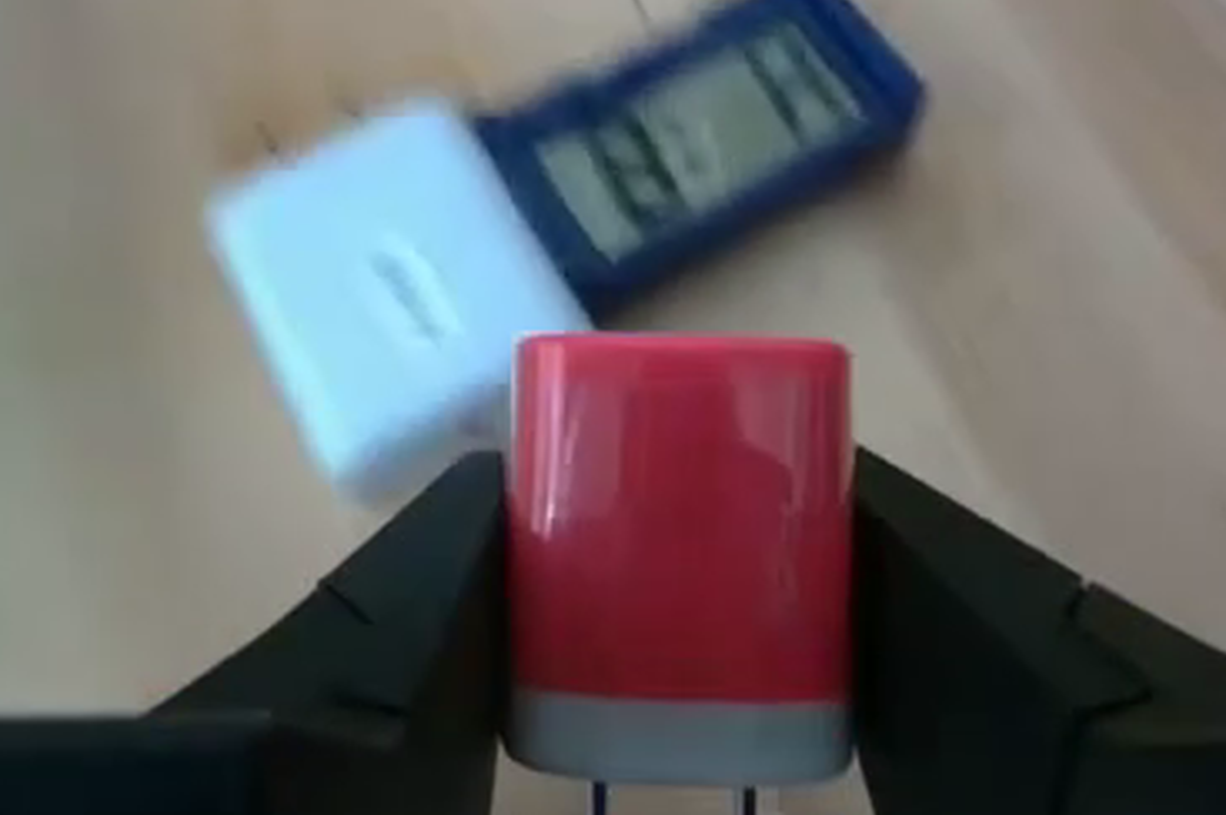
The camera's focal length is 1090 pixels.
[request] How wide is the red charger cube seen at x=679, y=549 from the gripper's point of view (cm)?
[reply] I'd estimate 2.6 cm.
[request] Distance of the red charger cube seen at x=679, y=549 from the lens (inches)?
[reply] That's 3.1 in.
